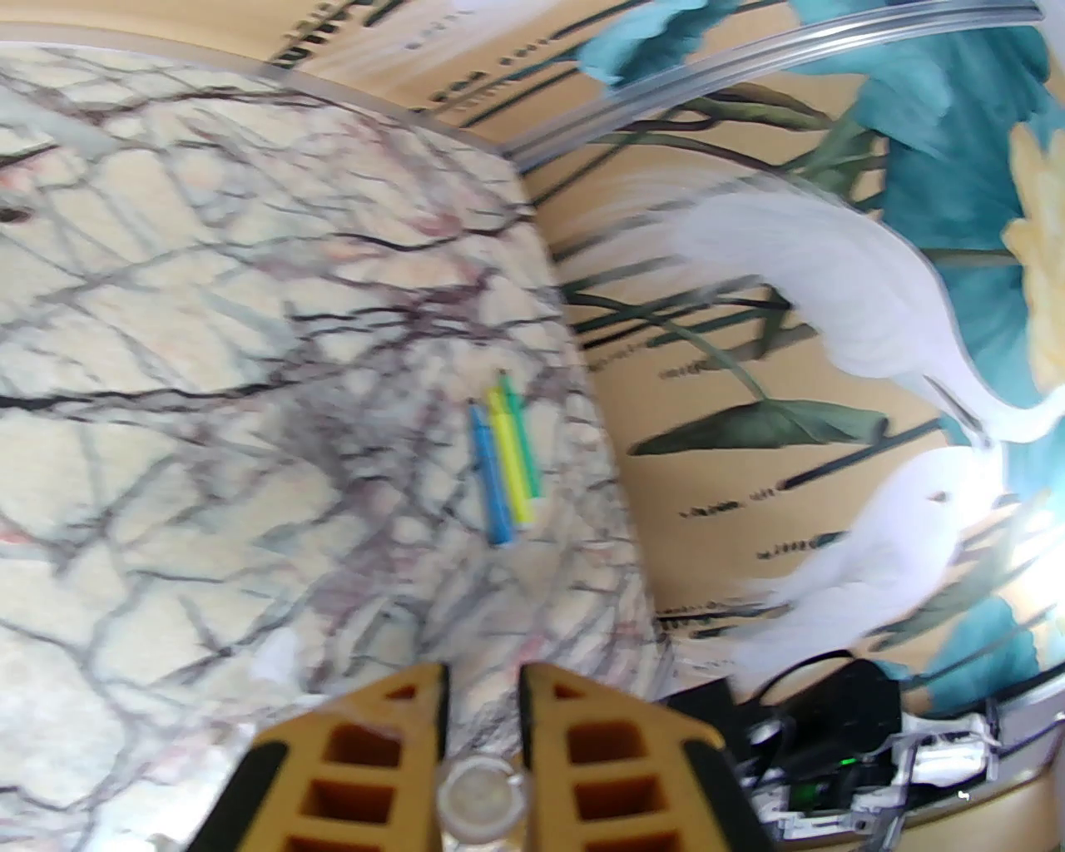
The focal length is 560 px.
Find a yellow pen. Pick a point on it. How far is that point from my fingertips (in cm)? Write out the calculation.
Where the fingertips would meet: at (454, 665), depth ≈ 9.2 cm
Yellow pen: at (508, 451), depth ≈ 45.9 cm
Forward = object depth - fingertip depth = 45.9 - 9.2 = 36.7 cm
Right of the fingertips ≈ 2.6 cm
Down from the fingertips ≈ -1.1 cm
Total distance = √(forward² + right² + down²) = √(36.7² + 2.6² + (-1.1)²) = 36.8 cm
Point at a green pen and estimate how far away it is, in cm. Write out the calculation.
Position in the image: (516, 406)
Opposite edges: (504, 370), (538, 497)
Size in the image = √((538 - 504)² + (497 - 370)²) = 131 px
True size ≈ 11.7 cm
Distance = focal length × true size / size in the image = 560 × 11.7 / 131 = 50.0 cm
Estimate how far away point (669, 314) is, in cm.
67.4
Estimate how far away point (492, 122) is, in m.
0.618
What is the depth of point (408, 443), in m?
0.380
